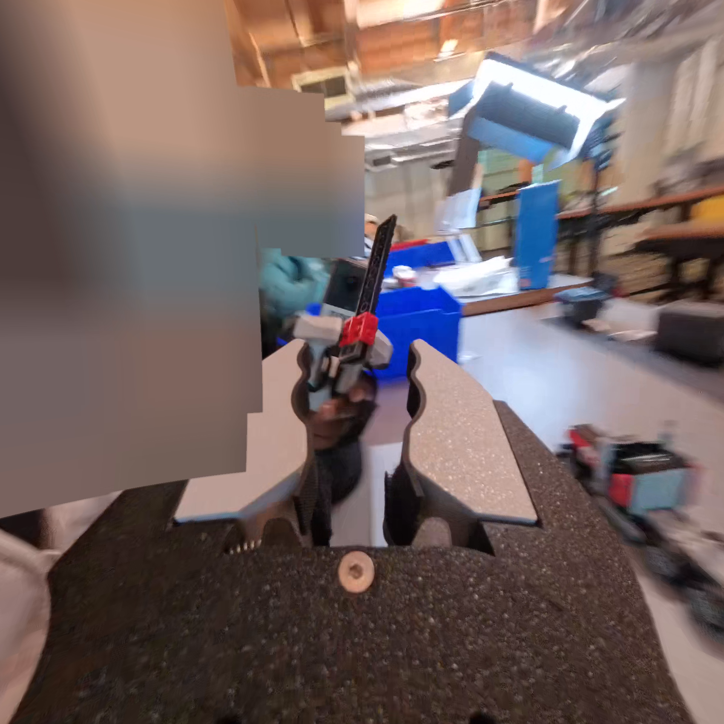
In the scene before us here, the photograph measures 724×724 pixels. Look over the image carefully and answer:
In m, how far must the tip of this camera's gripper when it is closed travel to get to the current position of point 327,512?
0.18

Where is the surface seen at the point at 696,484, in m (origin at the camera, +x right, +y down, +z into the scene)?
(0.252, 0.092, 0.229)

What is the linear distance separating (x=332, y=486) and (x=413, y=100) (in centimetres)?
529.1

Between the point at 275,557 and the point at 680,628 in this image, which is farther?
the point at 680,628

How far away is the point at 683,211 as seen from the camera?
72.74 inches

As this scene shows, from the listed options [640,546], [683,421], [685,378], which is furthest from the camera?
[685,378]

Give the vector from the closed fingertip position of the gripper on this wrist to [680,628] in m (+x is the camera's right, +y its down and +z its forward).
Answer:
(0.166, 0.145, 0.011)

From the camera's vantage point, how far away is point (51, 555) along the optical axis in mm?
180

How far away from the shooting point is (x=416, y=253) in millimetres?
1623

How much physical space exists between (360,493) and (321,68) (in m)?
5.55

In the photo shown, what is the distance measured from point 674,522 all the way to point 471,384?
0.662 feet

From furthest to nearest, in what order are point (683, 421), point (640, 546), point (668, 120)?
point (668, 120) → point (683, 421) → point (640, 546)

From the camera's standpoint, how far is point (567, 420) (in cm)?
32.2

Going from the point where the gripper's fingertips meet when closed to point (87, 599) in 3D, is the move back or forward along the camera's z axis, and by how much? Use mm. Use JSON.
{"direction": "back", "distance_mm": 95}

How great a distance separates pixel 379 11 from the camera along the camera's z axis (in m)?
3.60

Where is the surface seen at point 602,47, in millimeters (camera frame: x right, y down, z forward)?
(2858, -3736, 3606)

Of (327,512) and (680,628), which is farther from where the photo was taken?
(327,512)

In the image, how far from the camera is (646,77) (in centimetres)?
401.4

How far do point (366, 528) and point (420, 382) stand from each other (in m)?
0.19

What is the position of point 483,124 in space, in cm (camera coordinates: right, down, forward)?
(33.6, -65.7, 84.1)

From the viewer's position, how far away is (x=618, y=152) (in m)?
4.28

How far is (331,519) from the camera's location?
26.0 centimetres

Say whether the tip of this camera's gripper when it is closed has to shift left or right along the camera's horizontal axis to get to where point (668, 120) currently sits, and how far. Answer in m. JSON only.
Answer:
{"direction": "right", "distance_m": 4.177}

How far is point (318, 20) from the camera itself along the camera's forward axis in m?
3.54

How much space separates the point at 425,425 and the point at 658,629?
19.7 cm

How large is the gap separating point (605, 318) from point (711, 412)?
0.33 meters

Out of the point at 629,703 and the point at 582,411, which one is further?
the point at 582,411
